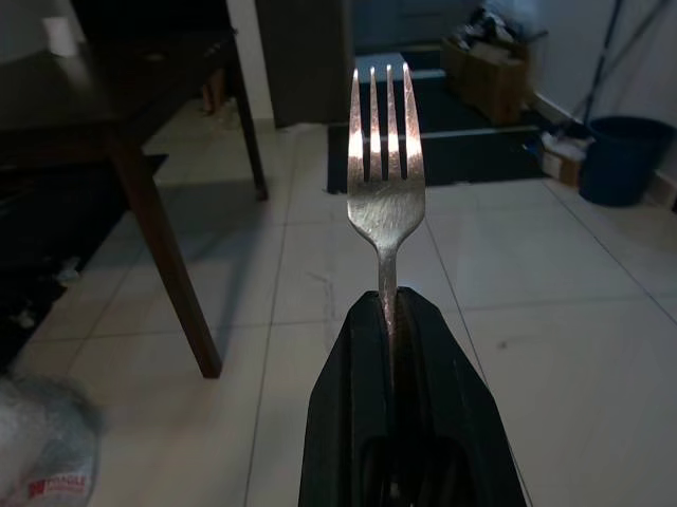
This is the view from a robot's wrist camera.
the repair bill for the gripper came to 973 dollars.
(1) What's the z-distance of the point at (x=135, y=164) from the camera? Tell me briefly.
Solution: 771 millimetres, roughly.
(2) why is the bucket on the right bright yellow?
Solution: it's not yellow, it's blue
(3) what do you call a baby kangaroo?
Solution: a joey
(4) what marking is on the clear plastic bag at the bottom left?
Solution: red printed lettering
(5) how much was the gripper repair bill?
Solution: 973 dollars
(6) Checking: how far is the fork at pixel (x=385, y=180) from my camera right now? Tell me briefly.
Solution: Maybe 123 millimetres.
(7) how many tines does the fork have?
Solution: the fork has four tines.
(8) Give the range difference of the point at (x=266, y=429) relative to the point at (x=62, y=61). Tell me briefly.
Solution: Estimated -251 millimetres.
